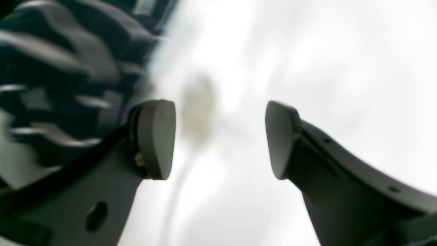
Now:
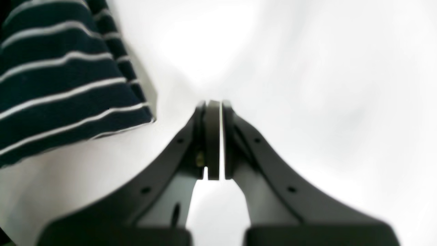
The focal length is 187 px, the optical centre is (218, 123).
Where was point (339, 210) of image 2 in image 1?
on the gripper
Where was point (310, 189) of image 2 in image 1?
on the gripper
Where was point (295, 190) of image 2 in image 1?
on the gripper
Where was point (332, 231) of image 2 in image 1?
on the gripper
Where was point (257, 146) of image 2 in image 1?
on the gripper
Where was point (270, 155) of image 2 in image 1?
on the gripper
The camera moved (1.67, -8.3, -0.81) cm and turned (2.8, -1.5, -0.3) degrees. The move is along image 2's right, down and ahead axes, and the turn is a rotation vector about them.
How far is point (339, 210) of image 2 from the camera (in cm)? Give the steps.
In image 1: it moves with the camera, so can't triangulate
Depth by eye ≈ 5.1 cm
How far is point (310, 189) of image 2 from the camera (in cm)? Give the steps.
In image 1: it moves with the camera, so can't triangulate
Depth by eye ≈ 5.8 cm
